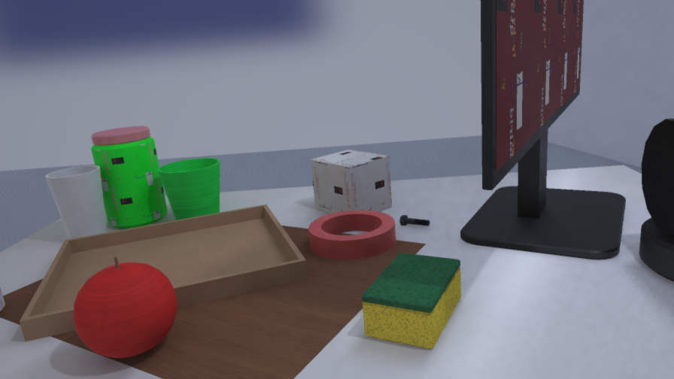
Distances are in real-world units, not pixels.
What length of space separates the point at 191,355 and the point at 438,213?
399mm

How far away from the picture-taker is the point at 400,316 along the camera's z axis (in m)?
0.402

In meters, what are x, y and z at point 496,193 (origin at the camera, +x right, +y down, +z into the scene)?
(0.232, 0.006, 0.735)

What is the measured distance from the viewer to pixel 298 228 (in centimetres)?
69.3

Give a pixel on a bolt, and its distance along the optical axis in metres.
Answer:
(413, 221), 0.660 metres

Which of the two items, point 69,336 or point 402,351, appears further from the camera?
point 69,336

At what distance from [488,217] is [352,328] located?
28.5 cm

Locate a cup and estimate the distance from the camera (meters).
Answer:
[192,186], 0.713 meters

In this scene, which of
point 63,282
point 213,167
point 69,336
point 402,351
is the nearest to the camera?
point 402,351

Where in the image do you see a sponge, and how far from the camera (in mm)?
[412,299], 400 mm

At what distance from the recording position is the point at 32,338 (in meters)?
0.467

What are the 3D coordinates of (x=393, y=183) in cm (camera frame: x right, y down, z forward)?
(9.7, -1.0, 87.0)

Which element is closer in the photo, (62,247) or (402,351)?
(402,351)

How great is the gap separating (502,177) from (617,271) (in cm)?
19.4

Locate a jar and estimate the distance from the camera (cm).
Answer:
(129,177), 73.7 cm

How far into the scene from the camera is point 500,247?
571 millimetres

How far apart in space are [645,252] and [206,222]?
0.537 meters

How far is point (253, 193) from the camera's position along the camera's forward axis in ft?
2.916

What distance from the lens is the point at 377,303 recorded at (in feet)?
1.338

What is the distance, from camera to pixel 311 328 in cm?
44.3

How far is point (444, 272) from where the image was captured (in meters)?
0.440
